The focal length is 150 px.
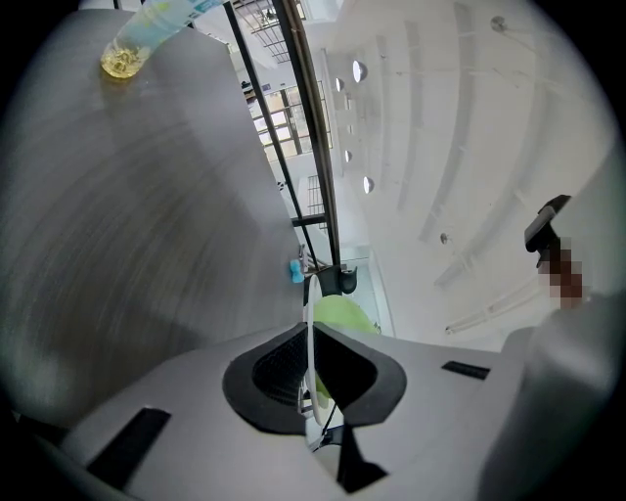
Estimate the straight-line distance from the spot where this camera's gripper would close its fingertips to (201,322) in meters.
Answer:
0.210

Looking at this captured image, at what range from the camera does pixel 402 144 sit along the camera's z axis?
3.281 m

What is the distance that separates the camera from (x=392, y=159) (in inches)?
154.22

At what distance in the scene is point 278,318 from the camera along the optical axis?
0.479 m

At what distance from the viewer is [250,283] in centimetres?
35.9

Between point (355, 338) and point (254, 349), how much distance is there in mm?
59

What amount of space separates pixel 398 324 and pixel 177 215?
4086 mm

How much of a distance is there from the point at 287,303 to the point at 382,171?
568.2cm

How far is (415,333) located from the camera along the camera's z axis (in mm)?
2835

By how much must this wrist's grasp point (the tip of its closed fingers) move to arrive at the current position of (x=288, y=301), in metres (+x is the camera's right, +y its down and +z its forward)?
(-0.107, 0.167, 0.496)

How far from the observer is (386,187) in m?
4.622

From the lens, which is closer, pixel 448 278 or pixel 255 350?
pixel 255 350

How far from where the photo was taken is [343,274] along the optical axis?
1194 mm

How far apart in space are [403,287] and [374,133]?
17.390 ft

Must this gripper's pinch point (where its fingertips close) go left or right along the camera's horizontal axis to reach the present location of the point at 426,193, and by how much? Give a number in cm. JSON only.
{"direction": "right", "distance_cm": 283.7}

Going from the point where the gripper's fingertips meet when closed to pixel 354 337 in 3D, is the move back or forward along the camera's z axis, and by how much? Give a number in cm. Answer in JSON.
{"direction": "back", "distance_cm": 2.8}

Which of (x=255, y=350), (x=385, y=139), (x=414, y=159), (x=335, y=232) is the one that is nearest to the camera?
(x=255, y=350)

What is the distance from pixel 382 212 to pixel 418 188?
5.651ft

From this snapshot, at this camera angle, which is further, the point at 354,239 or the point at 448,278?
the point at 354,239

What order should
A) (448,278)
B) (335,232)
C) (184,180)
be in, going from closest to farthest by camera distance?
(184,180)
(335,232)
(448,278)

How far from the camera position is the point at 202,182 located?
0.229 meters

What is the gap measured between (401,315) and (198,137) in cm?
420.0

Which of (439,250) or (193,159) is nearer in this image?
(193,159)

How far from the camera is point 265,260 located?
462 mm

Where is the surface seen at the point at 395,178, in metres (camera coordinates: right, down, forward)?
(2.673, -2.280, 4.059)

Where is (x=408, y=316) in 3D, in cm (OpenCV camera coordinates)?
(237.7, 163.0, 307.2)

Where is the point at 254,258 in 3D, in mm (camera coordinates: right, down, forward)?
(-158, 24, 396)
